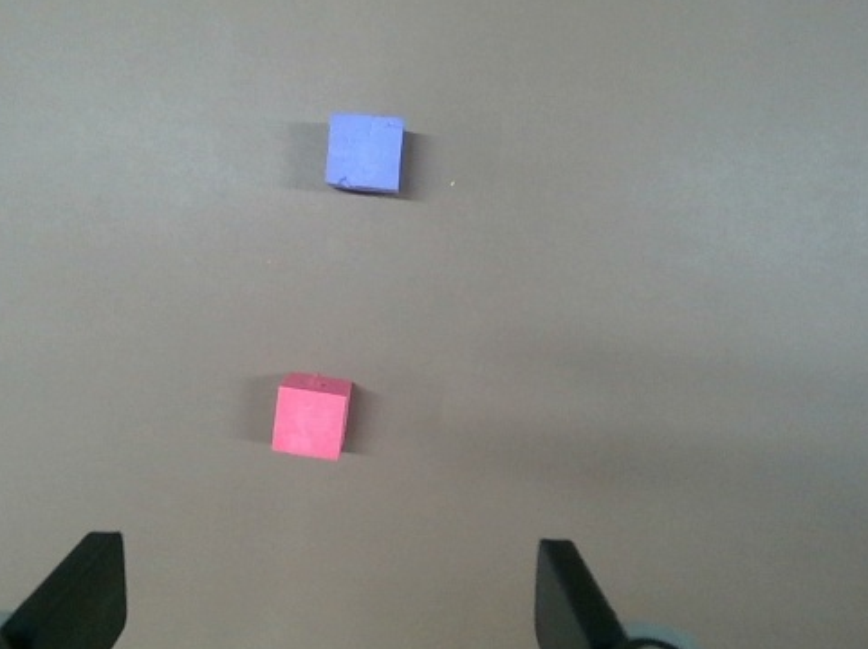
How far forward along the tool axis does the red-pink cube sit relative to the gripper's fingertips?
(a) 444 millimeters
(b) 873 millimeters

a

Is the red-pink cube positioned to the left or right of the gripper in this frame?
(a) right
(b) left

b

